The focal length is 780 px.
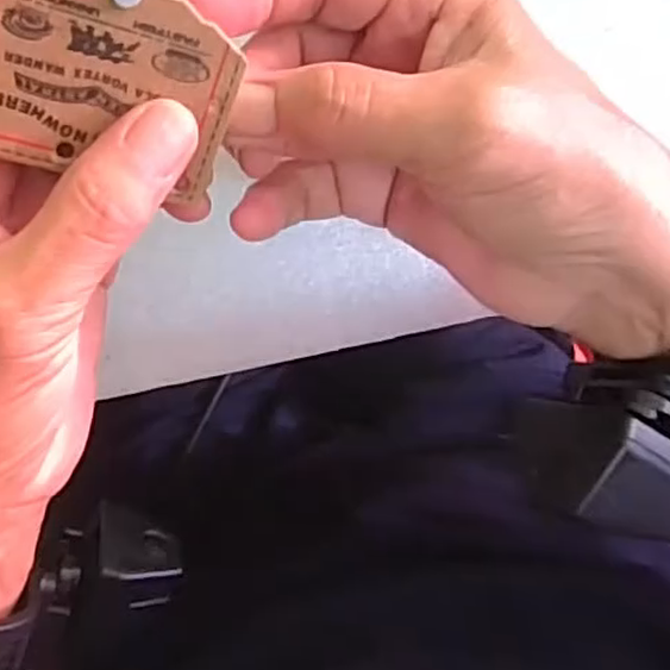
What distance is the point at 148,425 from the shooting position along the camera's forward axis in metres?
0.393

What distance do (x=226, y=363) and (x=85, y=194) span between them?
0.118 m

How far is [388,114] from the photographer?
0.589 ft

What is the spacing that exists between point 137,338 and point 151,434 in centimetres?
13.0

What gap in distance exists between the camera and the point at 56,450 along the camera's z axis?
20.7 cm

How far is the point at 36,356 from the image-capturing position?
16.9 cm

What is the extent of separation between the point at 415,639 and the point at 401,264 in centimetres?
13.0

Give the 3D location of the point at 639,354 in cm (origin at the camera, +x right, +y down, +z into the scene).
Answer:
(7.9, 0.3, 23.1)

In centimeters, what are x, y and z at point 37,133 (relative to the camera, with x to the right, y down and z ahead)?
(-7.3, -4.9, 17.7)

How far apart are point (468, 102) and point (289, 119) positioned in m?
0.042

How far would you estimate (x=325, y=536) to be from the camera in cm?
34.5

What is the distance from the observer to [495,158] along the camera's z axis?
0.597 feet

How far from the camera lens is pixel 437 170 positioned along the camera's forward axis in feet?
0.608

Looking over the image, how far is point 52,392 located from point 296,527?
0.614 feet

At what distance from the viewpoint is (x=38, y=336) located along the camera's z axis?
168 millimetres

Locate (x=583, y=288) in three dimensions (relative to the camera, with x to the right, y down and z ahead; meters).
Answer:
(0.061, -0.014, 0.213)

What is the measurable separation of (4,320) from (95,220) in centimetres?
3.0

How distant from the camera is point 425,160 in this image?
0.184 m
